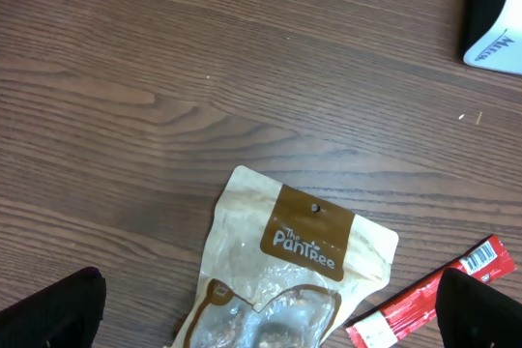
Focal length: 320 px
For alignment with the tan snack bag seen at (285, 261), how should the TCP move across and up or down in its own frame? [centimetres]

Right: 1.5 centimetres, down: 9.5 centimetres

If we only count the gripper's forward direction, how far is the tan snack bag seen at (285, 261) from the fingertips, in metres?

0.119 metres

